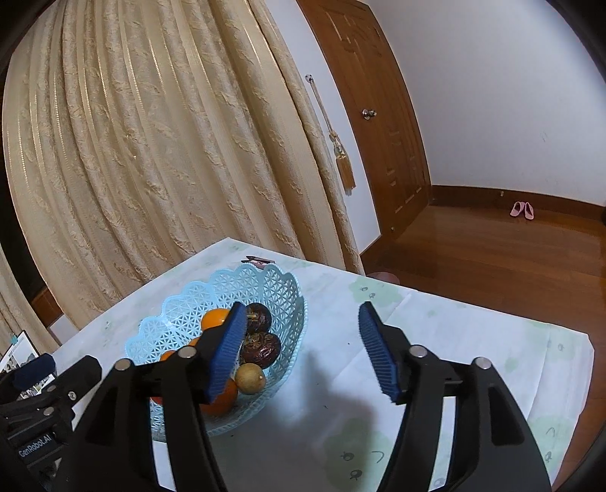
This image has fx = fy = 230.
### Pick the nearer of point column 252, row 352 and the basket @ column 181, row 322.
Point column 252, row 352

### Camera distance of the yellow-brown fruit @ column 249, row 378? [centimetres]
Around 15.8cm

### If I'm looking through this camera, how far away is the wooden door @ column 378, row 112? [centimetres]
Around 137.8cm

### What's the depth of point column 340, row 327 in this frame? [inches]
Around 8.2in

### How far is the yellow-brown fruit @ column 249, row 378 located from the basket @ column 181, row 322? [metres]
Around 0.146m

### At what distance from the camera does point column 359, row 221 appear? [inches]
Around 53.6in

